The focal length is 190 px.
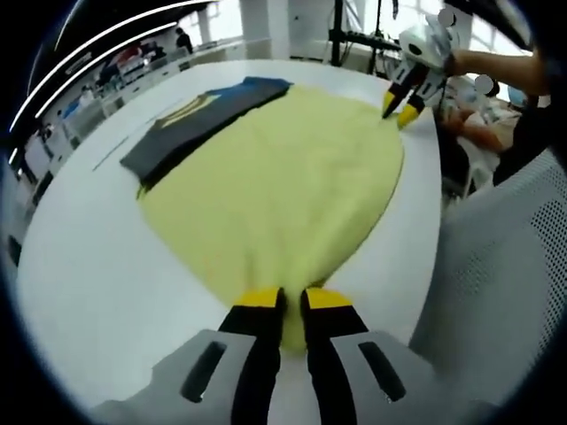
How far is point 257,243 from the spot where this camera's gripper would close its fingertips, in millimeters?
39

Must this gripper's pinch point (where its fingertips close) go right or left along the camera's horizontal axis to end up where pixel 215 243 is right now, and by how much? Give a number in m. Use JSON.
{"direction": "left", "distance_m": 0.059}

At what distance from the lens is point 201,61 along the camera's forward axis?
6.499 feet

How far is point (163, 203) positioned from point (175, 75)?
3.226ft

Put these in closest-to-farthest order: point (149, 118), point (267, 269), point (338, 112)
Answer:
point (267, 269), point (338, 112), point (149, 118)

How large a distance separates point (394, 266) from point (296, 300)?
82 mm

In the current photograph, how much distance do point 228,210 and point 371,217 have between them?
12.7 centimetres

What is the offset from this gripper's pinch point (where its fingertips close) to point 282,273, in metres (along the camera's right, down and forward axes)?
(-0.004, -0.004, 0.005)

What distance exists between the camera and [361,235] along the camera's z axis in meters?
0.15

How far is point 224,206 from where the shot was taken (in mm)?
164

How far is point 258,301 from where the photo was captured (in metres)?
0.10

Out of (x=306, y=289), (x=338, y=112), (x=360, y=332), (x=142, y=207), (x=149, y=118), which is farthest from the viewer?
(x=149, y=118)

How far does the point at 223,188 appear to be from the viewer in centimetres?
17.7

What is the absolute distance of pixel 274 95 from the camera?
30.2 centimetres

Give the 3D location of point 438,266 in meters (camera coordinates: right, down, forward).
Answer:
(0.135, 0.053, 0.127)

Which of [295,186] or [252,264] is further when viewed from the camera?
[295,186]

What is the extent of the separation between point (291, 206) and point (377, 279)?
0.307ft

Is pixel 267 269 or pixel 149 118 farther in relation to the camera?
pixel 149 118

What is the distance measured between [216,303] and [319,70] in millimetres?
610

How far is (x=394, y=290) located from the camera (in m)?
0.12

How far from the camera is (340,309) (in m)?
0.08

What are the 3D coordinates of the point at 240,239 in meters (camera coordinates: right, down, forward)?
(-0.040, 0.025, 0.146)

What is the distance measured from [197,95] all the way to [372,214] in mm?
481

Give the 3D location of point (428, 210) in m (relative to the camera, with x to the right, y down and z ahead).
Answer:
(0.143, 0.002, 0.158)

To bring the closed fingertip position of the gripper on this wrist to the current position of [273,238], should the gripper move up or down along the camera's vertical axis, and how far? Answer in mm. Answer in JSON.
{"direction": "up", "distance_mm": 27}

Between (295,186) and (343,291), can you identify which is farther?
(295,186)

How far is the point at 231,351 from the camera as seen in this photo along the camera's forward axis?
4.9 centimetres
